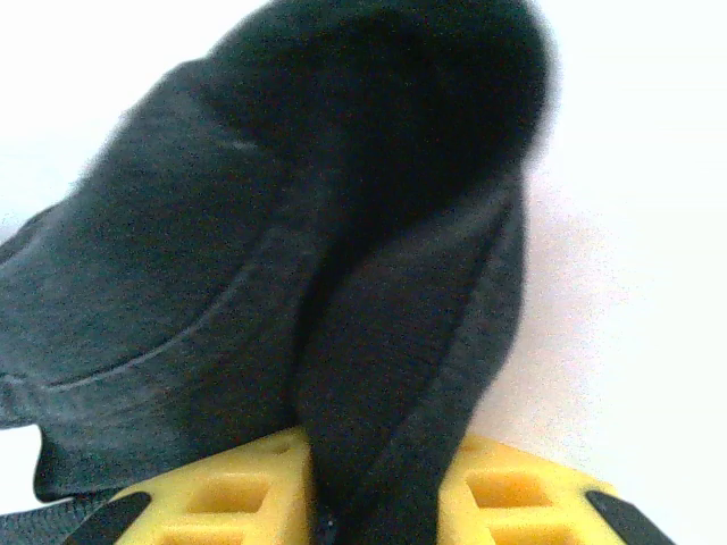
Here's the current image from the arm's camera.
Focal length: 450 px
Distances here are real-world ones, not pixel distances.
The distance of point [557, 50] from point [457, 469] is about 2.9 inches.
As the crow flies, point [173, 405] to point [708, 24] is 4.4 inches.
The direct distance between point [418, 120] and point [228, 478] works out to 2.7 inches.
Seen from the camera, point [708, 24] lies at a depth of 2.9 inches.
